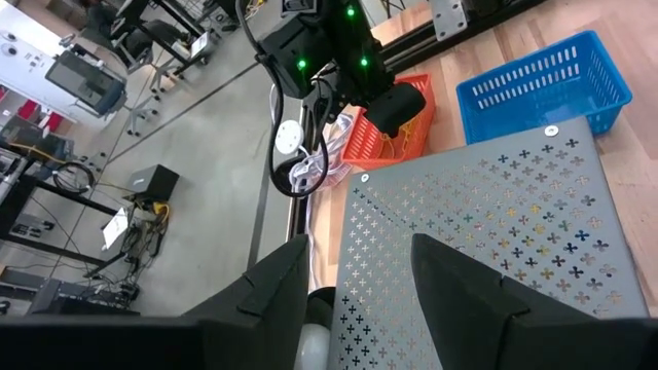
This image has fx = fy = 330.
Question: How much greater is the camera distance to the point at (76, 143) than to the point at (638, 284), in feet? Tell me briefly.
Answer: Estimated 16.9 feet.

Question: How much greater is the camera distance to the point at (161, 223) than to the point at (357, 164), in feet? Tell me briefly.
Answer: Estimated 8.0 feet.

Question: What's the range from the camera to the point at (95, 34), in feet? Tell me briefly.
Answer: I'd estimate 12.7 feet.

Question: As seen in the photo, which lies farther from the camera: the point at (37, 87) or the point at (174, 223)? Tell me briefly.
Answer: The farther one is the point at (37, 87).

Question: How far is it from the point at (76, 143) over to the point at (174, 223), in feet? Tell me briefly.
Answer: Close to 12.7 feet.

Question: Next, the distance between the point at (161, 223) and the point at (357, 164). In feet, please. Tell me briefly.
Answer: They're about 9.6 feet apart.

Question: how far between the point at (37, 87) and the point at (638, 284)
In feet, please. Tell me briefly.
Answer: It's about 21.2 feet.

